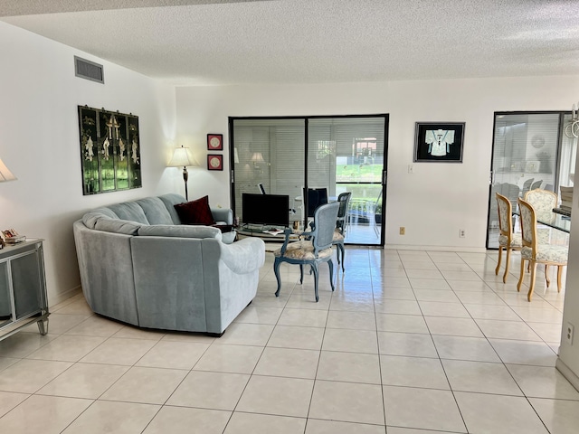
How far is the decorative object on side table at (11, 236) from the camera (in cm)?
313.7
